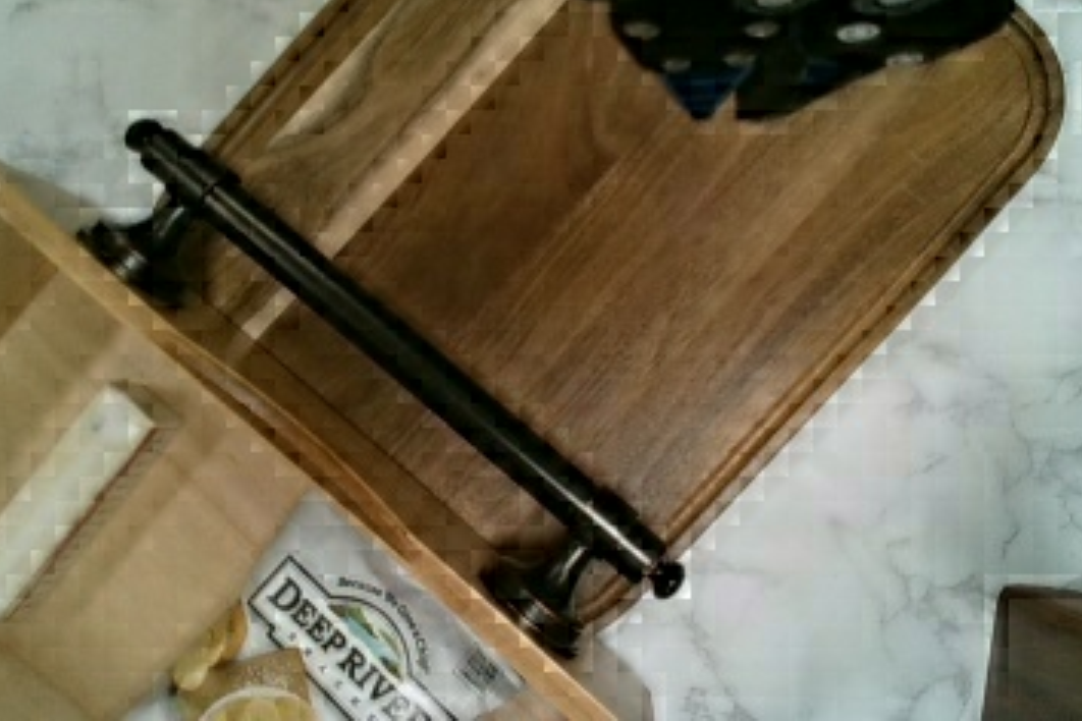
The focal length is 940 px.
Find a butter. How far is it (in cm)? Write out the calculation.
Position in the image: (50, 502)
Opposite edges: (26, 484), (76, 524)
Apparent size = √((76 - 26)² + (524 - 484)²) = 64 px
Actual size ≈ 3.0 cm
Distance = focal length · actual size / apparent size = 940 · 3.0 / 64 = 44.1 cm
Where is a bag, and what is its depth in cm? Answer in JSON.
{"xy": [349, 646], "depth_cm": 41.2}
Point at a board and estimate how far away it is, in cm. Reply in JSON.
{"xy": [680, 264], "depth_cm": 45.2}
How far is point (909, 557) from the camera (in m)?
0.451
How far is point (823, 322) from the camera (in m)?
0.441
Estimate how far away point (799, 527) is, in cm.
45.5
